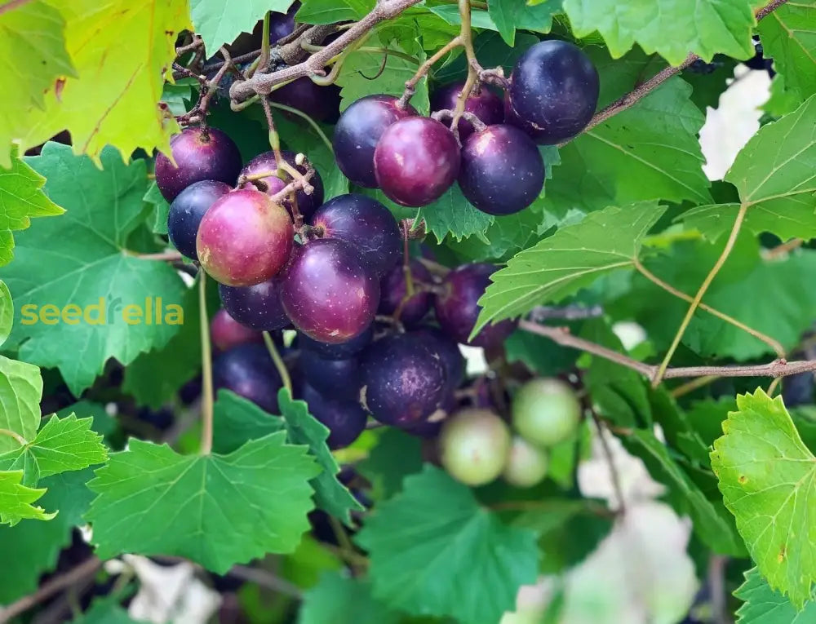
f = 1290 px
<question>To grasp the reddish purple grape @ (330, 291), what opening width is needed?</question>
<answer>2.5 cm.</answer>
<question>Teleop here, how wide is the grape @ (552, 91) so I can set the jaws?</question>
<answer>2.4 cm.</answer>
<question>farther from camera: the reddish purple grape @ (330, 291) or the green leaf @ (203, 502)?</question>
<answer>The green leaf.</answer>
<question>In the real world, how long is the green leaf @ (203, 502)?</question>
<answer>6.4 cm.</answer>
